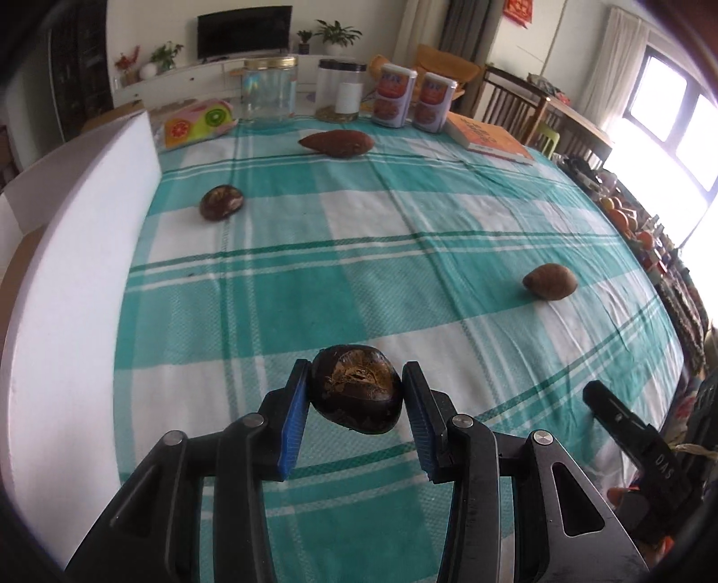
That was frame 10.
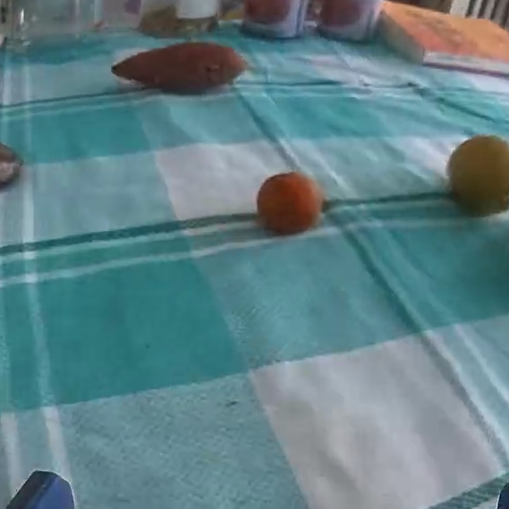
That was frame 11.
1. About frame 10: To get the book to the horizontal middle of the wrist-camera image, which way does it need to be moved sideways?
Left
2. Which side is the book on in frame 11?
Right
